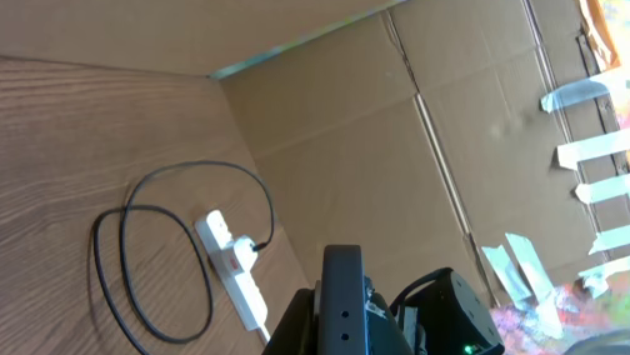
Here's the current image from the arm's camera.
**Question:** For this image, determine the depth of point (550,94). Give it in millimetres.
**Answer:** 921

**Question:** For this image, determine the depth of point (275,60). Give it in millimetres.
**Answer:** 988

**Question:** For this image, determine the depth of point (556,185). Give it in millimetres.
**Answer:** 967

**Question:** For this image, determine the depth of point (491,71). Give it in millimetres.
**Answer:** 927

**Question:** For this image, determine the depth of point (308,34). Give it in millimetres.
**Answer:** 914

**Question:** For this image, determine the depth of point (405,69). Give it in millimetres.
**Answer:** 952

